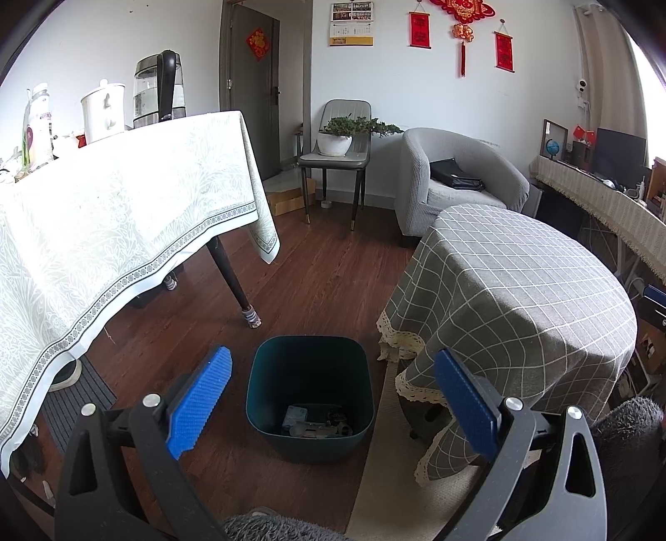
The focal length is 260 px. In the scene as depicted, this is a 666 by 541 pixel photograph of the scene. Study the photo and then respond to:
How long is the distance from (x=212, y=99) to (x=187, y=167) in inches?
76.46

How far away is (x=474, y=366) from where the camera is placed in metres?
0.295

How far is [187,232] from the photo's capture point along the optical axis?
45.6cm

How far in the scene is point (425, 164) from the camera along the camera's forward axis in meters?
1.043

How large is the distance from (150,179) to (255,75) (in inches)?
97.65

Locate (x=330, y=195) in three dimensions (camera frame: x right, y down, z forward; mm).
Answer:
(-4, -637, 1966)

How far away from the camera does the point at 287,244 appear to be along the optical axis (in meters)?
1.416

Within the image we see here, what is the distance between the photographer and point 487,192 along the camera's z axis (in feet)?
4.099

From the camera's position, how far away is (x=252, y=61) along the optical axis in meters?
1.778

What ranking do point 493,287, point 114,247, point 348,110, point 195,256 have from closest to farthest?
point 493,287 → point 114,247 → point 195,256 → point 348,110

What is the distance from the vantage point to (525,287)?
27.4cm

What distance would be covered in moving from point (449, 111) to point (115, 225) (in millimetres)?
1886

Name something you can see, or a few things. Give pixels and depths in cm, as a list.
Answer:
- dark green bin (310, 391): 63.3 cm

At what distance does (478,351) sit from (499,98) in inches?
73.40

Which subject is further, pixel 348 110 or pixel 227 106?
pixel 227 106

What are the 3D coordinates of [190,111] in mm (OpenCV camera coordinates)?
(-1110, -1296, 1482)

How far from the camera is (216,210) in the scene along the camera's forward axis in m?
0.524
